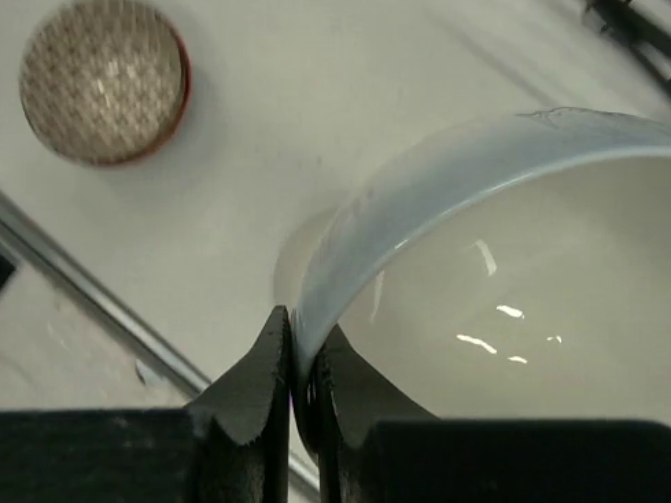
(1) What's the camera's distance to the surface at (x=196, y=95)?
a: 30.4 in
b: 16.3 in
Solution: b
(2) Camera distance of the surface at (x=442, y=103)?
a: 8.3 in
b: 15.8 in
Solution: b
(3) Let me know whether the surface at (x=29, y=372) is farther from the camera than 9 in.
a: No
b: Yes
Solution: b
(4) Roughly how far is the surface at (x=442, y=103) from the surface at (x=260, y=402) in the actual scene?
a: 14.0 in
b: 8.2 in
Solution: a
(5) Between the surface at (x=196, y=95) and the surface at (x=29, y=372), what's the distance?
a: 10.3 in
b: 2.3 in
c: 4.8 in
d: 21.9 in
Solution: a
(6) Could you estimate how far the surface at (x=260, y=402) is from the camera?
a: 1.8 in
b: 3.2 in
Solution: b
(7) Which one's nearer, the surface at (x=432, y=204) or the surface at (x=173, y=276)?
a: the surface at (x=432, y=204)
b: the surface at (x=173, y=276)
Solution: a
